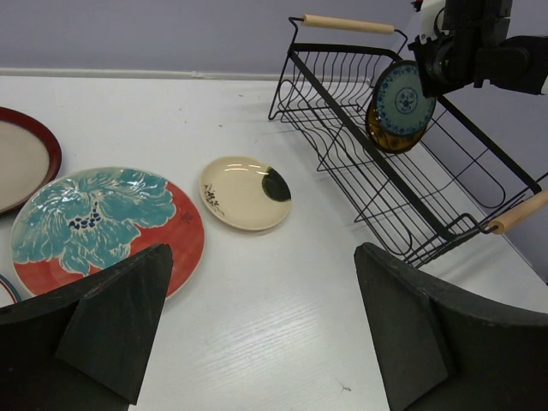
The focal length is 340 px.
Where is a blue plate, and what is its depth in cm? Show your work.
Location: (404, 110)
Edge pixels: (385, 71), (418, 131)
Size in pixels = sqrt((418 - 385)**2 + (131 - 71)**2) = 68 px
Physical size ~ 13.4 cm
Distance from the camera = focal length * physical size / size in pixels = 340 * 13.4 / 68 = 67.0 cm
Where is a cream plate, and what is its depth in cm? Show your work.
Location: (242, 190)
Edge pixels: (203, 172), (286, 213)
Size in pixels = sqrt((286 - 203)**2 + (213 - 172)**2) = 93 px
Physical size ~ 14.8 cm
Distance from the camera = focal length * physical size / size in pixels = 340 * 14.8 / 93 = 54.1 cm
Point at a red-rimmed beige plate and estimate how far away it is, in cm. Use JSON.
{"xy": [29, 147], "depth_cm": 45.0}
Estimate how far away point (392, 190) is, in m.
0.681
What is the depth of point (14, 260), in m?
0.347
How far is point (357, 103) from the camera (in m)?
0.843
